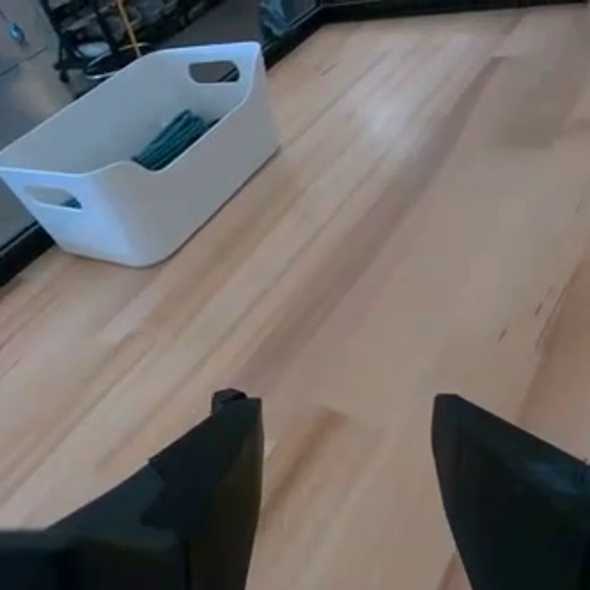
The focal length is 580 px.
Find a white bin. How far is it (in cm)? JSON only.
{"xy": [119, 213], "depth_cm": 38.1}
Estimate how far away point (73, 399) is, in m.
0.33
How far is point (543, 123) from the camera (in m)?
0.42
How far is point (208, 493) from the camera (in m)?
0.07
